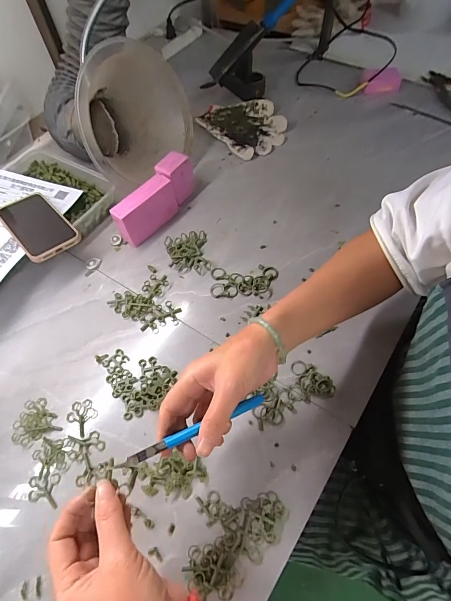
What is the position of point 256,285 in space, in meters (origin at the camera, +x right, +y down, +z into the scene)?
(0.047, -0.023, 0.508)

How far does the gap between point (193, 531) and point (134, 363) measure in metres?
0.214

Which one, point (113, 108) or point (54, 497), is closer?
point (54, 497)

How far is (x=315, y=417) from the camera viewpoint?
1.315ft

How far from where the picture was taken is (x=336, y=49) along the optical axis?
83.1 centimetres

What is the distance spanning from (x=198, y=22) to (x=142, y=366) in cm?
103.9

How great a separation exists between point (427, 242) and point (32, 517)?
504 mm

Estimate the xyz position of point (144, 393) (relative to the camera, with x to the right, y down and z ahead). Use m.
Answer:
(-0.104, 0.119, 0.428)

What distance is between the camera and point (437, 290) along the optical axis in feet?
1.040

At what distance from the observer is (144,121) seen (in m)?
0.636

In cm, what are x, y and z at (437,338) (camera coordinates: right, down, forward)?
(20.1, 3.6, 31.4)

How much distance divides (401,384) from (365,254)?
0.163 meters

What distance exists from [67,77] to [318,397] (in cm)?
74.5

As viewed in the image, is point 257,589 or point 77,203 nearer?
point 257,589

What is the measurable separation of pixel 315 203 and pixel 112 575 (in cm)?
56.6

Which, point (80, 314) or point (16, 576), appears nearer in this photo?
point (16, 576)

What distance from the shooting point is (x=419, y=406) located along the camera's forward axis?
0.362m

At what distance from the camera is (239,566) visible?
333 millimetres

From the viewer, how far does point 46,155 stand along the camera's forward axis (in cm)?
66.4

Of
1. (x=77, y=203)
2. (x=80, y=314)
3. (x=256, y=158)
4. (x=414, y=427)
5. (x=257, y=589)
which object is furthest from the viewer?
(x=256, y=158)

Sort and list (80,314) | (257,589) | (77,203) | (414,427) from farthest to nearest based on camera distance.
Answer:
(77,203) > (80,314) > (414,427) > (257,589)

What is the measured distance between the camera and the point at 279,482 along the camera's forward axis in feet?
1.211

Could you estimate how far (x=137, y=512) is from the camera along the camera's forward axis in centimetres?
36.4
